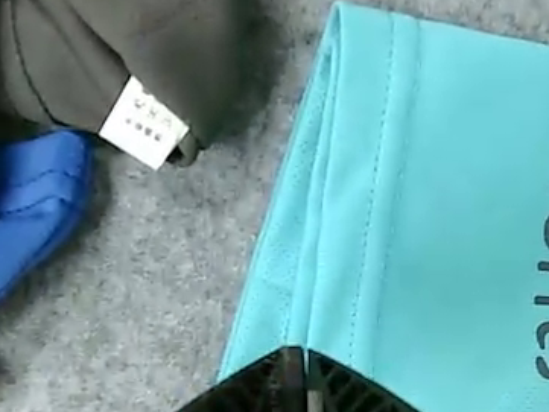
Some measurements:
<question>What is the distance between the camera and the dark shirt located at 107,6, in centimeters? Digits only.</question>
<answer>13.8</answer>
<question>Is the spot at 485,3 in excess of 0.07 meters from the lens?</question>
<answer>Yes</answer>
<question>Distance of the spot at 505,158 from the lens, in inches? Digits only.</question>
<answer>6.2</answer>
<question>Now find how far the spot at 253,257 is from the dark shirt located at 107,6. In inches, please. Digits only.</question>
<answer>2.7</answer>
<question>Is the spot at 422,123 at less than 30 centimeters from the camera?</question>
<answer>Yes</answer>
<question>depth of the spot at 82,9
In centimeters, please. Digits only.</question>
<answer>13.9</answer>
